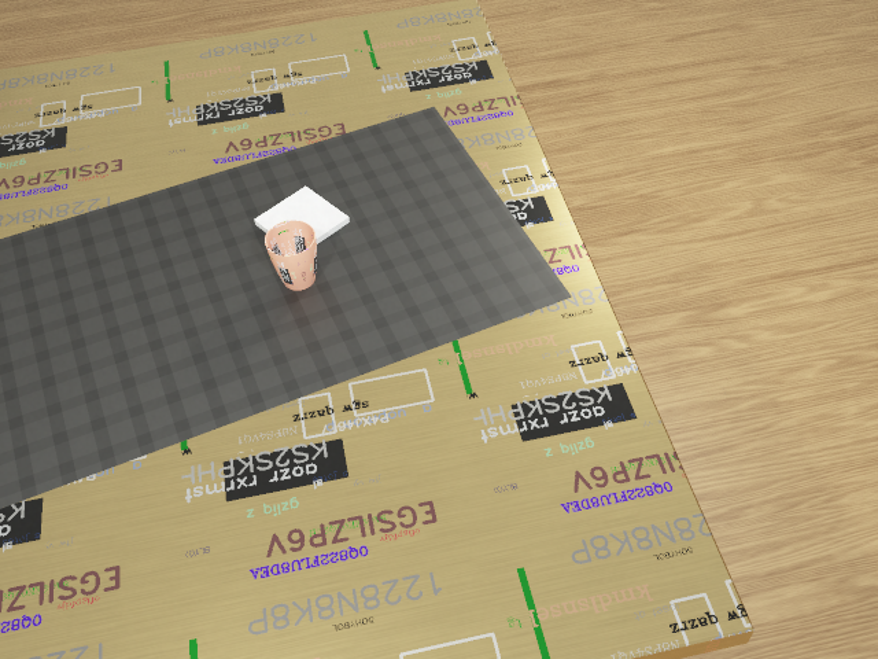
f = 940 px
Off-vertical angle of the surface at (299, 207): 90 deg
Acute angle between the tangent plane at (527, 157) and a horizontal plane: 0 deg
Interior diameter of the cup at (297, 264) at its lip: 47 millimeters
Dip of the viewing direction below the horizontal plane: 50 deg
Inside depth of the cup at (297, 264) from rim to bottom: 50 millimeters
